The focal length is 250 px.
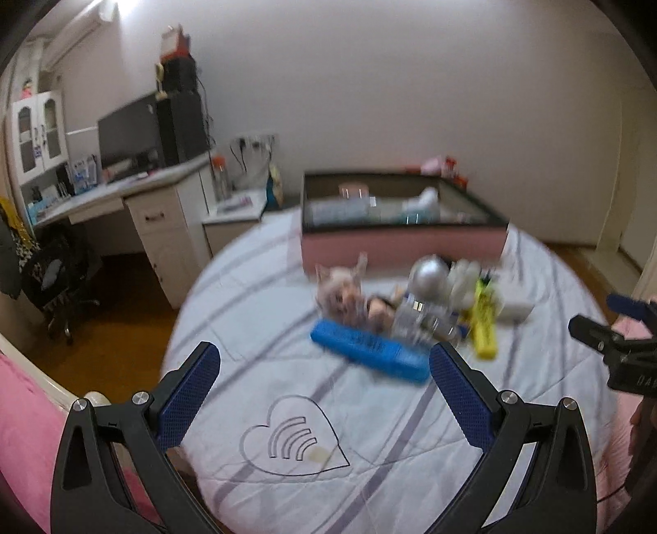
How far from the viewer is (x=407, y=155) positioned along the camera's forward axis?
133.2cm

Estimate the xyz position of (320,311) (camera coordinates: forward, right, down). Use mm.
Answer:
(235, -2, 38)

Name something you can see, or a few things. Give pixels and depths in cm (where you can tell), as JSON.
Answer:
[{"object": "striped quilt", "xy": [255, 312], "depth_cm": 23.7}, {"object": "clear bottle", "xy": [411, 318]}, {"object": "pink box", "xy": [403, 245], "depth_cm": 28.3}]

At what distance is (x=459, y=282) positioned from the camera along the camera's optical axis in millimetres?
204

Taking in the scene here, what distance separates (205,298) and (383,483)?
24.2cm

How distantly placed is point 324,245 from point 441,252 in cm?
14.8

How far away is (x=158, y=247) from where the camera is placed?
103.0 cm

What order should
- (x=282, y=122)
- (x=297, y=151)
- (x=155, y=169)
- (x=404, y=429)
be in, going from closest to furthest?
(x=404, y=429), (x=155, y=169), (x=282, y=122), (x=297, y=151)

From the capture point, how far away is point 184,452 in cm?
12.7

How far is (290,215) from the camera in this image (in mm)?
427

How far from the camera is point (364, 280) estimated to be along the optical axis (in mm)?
275

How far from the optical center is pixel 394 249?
286 millimetres

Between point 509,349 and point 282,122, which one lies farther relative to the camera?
point 282,122

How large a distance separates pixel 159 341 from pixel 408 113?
1.84 metres

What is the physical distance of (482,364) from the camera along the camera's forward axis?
17.3cm

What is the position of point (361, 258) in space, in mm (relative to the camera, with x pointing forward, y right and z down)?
(289, 45, -13)

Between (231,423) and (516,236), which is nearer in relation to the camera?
(231,423)

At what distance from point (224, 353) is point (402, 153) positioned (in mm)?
1470
